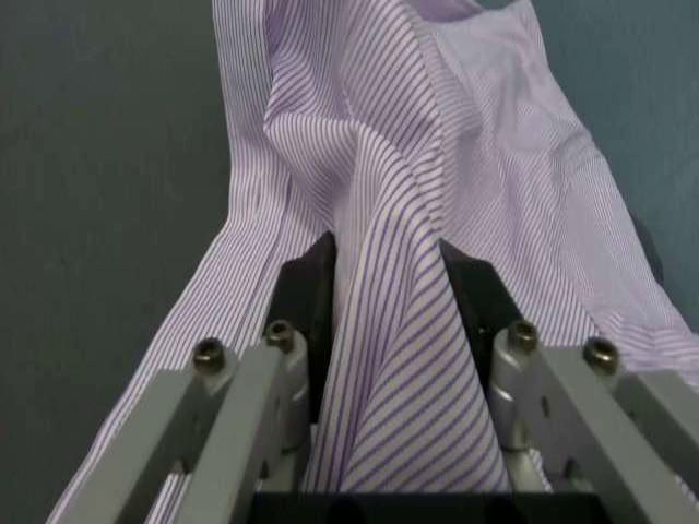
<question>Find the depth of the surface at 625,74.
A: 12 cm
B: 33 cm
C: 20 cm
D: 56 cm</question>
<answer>B</answer>
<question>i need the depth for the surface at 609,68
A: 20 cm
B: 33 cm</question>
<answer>B</answer>
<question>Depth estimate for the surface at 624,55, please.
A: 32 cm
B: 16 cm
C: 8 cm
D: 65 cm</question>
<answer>A</answer>
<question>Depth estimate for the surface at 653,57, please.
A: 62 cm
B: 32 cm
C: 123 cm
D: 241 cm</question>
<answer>B</answer>
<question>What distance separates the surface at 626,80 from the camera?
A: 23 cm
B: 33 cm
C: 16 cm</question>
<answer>B</answer>
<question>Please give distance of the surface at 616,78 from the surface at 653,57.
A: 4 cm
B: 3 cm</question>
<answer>B</answer>
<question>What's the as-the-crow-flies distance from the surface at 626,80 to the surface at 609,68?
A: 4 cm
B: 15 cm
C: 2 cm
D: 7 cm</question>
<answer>C</answer>
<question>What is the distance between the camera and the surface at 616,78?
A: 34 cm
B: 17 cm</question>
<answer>A</answer>
